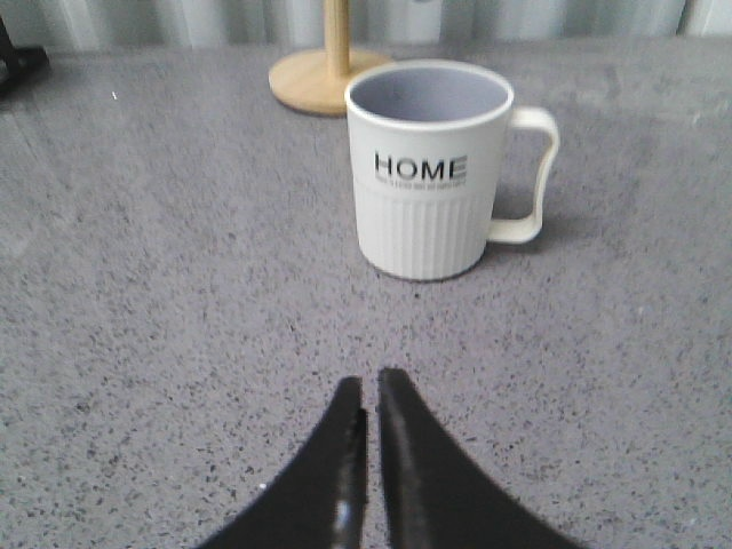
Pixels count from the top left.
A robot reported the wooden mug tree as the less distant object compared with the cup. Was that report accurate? no
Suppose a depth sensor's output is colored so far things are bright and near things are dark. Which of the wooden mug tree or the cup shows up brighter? the wooden mug tree
